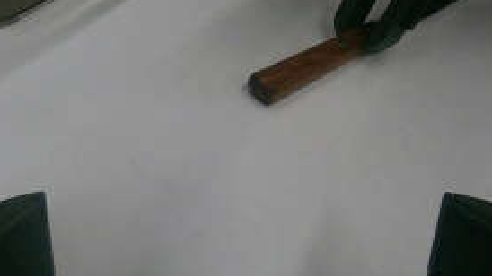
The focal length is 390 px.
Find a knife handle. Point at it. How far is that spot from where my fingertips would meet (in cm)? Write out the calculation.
Where the fingertips would meet: pixel (237, 204), depth ≈ 11.4 cm
Knife handle: pixel (275, 83), depth ≈ 18.5 cm
Ahead = object depth - fingertip depth = 18.5 - 11.4 = 7.1 cm
Right of the fingertips ≈ 2.4 cm
Down from the fingertips ≈ -5.3 cm
Straight-line distance = √(ahead² + right² + down²) = √(7.1² + 2.4² + (-5.3)²) = 9.2 cm
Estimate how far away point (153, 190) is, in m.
0.150
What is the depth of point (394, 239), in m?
0.151
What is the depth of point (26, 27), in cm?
20.0
